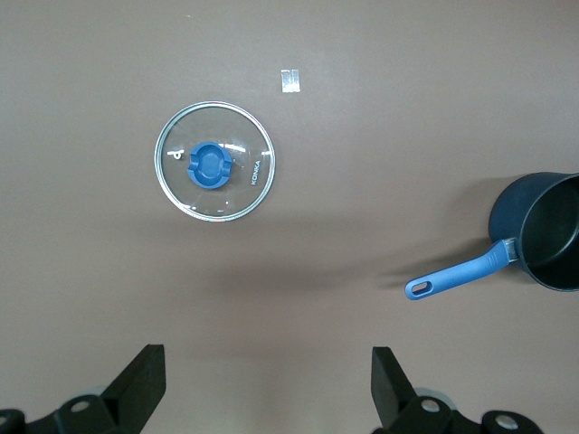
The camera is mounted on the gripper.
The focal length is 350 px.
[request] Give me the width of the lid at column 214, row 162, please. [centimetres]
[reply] 17.0 centimetres
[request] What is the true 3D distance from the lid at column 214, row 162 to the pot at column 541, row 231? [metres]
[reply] 0.519 metres
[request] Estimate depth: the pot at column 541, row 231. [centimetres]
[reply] 55.7 centimetres
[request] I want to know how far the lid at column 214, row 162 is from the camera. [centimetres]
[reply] 46.6 centimetres
